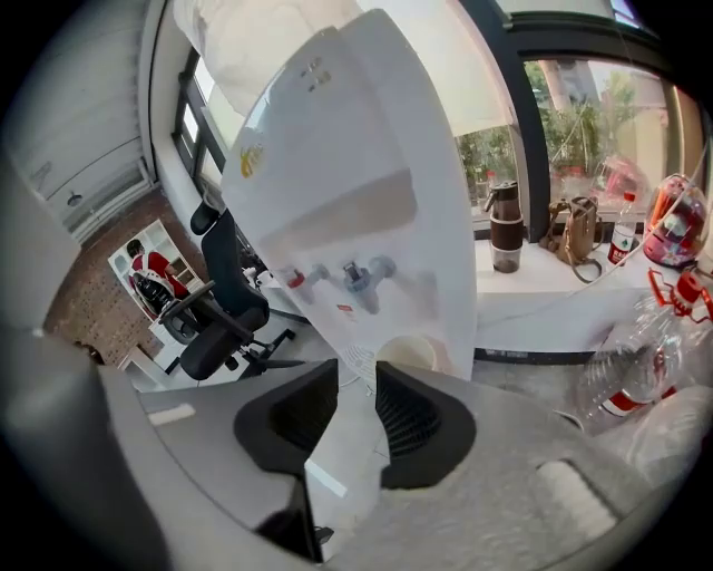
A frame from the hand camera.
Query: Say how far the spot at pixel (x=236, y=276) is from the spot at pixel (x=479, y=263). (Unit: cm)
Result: 107.6cm
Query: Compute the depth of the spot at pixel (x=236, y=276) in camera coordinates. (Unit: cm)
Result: 77.9cm
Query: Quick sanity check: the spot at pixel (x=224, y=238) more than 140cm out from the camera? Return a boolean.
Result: false
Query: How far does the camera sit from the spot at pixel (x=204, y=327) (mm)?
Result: 573mm
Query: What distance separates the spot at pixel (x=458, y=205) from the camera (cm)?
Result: 8.2cm
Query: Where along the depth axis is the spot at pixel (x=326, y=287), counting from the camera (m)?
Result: 0.252m
